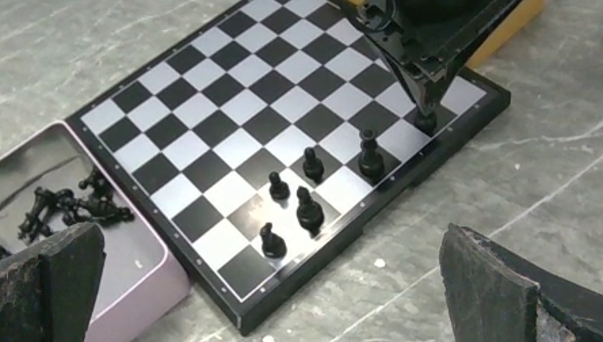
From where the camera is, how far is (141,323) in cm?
41.3

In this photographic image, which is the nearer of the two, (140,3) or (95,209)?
(95,209)

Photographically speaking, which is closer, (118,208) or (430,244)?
(430,244)

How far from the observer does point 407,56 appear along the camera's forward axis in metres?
0.369

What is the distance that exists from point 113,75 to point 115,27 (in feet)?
0.250

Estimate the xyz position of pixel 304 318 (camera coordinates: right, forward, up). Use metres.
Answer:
(0.002, 0.406, -0.101)

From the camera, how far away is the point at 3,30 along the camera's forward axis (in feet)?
2.231

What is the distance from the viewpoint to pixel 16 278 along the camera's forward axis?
0.343ft

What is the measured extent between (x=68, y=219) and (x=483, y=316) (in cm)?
42.3

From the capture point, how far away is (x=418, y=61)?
1.189 feet

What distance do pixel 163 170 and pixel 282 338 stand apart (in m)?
0.176

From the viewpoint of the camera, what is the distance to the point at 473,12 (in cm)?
35.3

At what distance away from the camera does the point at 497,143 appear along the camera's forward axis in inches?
18.29

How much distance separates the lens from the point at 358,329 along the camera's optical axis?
39.5 centimetres

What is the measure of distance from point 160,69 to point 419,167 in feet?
0.886

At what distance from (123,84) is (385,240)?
0.973 feet

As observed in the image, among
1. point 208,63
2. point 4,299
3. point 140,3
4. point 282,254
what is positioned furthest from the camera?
point 140,3

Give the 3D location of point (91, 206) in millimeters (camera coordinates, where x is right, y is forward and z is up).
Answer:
(-172, 477, -29)

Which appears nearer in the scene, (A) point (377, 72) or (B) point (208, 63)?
(A) point (377, 72)

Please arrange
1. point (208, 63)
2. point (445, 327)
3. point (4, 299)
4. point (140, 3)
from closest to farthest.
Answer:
1. point (4, 299)
2. point (445, 327)
3. point (208, 63)
4. point (140, 3)

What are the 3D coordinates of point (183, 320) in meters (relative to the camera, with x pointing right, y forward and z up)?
(-0.085, 0.420, -0.107)

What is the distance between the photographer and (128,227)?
47.7 cm

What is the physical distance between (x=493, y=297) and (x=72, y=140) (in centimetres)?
47.3
